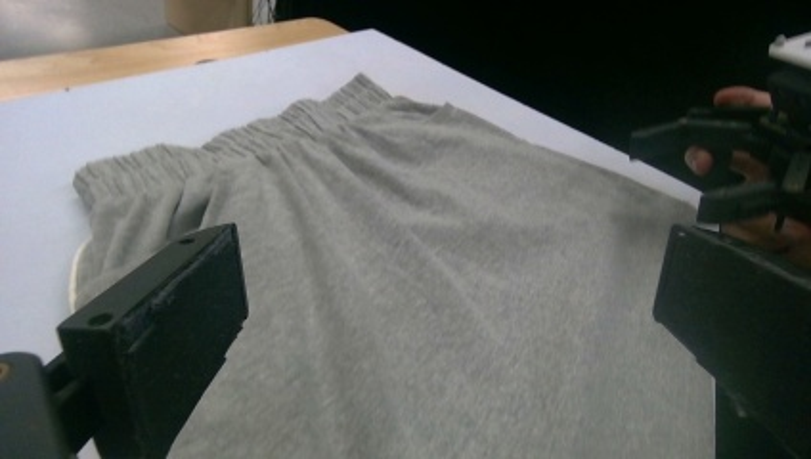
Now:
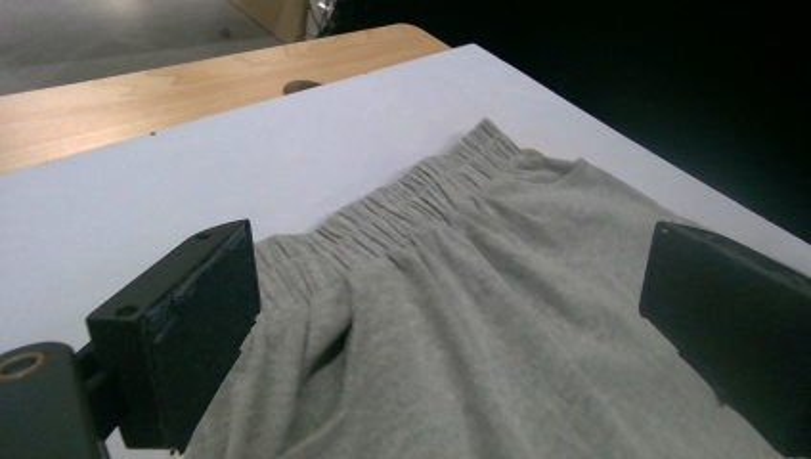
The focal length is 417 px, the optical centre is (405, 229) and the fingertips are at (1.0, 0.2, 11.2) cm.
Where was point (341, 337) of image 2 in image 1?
[207, 200]
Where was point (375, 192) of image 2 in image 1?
[256, 121]
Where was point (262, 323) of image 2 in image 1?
[143, 192]
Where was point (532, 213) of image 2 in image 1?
[391, 135]
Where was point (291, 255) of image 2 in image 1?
[175, 156]
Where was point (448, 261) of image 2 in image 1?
[308, 161]
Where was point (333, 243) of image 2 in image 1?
[214, 153]
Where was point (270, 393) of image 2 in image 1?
[146, 230]
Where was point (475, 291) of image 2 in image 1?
[328, 180]
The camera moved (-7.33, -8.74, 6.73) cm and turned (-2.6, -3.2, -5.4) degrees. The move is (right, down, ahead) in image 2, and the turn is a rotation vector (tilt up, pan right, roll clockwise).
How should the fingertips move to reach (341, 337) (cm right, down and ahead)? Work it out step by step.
Match in image 1: (207, 200)
Lens distortion: small
Without the rotation = (207, 200) rotated by (2.6, 3.2, 5.4) degrees = (238, 165)
Disparity in y = 165 - 337 = -172 px
Pixels from centre = 165 - 229 = -64 px
Depth = (focal length * move down - pixels from centre * move ahead) / disparity = (417 * (-8.74) - (-64) * 6.73) / (-172) = (-3644.58 - (-430.72)) / (-172) = -3213.86 / (-172) = 18.7 cm
Right of the camera = (x - centre x) * depth / focal length = (341 - 405) * 18.7 / 417 = -2.9 cm
Down from the camera = (y - centre y) * depth / focal length = (337 - 229) * 18.7 / 417 = 4.8 cm
Offset = (right, down, depth) - fingertips = (-2.9, 4.8, 18.7) - (1.0, 0.2, 11.2) = (-3.9, 4.6, 7.5) cm
If I closed now, would that point be between the fingertips? no
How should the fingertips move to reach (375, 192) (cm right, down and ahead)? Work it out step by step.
Match in image 1: (256, 121)
Lens distortion: small
Without the rotation = (256, 121) rotated by (2.6, 3.2, 5.4) degrees = (292, 90)
Disparity in y = 90 - 192 = -102 px
Pixels from centre = 90 - 229 = -139 px
Depth = (focal length * move down - pixels from centre * move ahead) / disparity = (417 * (-8.74) - (-139) * 6.73) / (-102) = (-3644.58 - (-935.47)) / (-102) = -2709.11 / (-102) = 26.6 cm
Right of the camera = (x - centre x) * depth / focal length = (375 - 405) * 26.6 / 417 = -1.9 cm
Down from the camera = (y - centre y) * depth / focal length = (192 - 229) * 26.6 / 417 = -2.4 cm
Offset = (right, down, depth) - fingertips = (-1.9, -2.4, 26.6) - (1.0, 0.2, 11.2) = (-2.9, -2.6, 15.4) cm
If I closed now, would that point be between the fingertips? no
